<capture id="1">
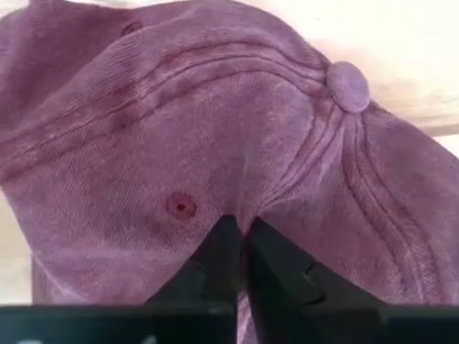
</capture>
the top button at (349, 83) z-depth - 13 cm
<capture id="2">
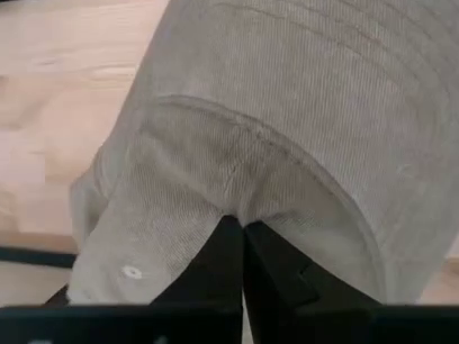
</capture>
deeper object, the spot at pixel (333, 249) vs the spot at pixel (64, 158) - The spot at pixel (64, 158)
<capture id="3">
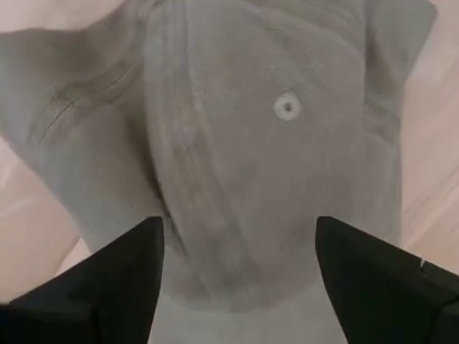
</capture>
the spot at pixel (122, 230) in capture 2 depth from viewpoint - 14 cm
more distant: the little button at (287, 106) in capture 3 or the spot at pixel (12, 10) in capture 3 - The spot at pixel (12, 10) in capture 3
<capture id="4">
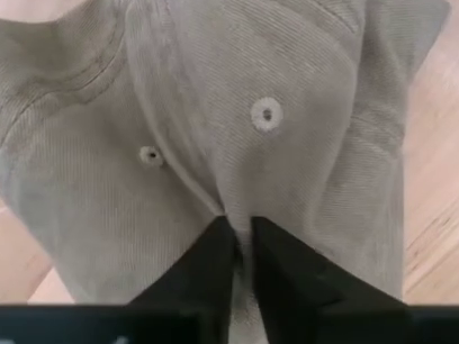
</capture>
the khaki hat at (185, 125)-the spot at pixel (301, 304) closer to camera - The spot at pixel (301, 304)
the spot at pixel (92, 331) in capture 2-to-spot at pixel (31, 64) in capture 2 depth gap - 25 cm
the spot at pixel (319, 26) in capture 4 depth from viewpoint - 11 cm
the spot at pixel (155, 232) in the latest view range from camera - 12 cm
